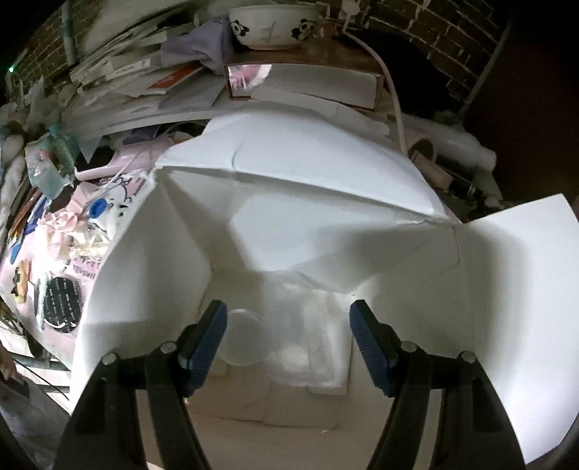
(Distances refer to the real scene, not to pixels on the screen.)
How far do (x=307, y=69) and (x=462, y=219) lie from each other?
0.823 feet

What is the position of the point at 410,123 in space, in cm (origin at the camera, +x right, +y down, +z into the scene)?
(16.0, -15.9, 22.8)

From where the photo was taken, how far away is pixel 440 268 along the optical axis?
0.297 feet

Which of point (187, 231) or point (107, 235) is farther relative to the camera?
point (107, 235)

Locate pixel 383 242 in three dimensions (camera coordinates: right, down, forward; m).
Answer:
(0.050, -0.001, 0.111)

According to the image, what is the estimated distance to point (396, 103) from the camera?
0.17 meters

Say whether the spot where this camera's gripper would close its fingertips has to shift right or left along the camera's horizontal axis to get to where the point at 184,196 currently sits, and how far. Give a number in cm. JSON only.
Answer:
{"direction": "left", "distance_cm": 5.7}

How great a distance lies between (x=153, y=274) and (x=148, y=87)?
0.26 meters

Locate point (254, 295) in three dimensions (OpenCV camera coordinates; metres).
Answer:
(-0.031, 0.045, 0.193)

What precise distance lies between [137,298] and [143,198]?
0.05 metres

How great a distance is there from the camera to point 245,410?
0.499 ft

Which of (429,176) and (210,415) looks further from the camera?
(429,176)

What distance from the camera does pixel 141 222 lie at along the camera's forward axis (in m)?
0.09

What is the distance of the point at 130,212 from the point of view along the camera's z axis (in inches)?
3.30

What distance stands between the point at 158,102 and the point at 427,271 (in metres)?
0.31

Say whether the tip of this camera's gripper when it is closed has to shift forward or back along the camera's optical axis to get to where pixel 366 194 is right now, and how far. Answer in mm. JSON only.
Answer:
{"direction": "back", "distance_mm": 43}

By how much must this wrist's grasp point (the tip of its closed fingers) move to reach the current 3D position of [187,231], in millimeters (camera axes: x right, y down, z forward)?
(-67, -45, 5)

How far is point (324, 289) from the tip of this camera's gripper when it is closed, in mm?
72

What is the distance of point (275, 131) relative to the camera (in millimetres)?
103

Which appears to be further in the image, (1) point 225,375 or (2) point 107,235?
(2) point 107,235

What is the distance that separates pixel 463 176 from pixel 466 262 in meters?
0.25

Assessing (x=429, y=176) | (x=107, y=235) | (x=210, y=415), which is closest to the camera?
(x=210, y=415)

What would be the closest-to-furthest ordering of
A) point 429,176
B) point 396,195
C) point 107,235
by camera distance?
point 396,195 < point 107,235 < point 429,176

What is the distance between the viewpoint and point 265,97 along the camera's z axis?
0.598ft

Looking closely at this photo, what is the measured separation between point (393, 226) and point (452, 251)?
3.2 cm

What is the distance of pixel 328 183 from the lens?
8.7 cm

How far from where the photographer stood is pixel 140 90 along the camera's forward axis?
7.43 inches
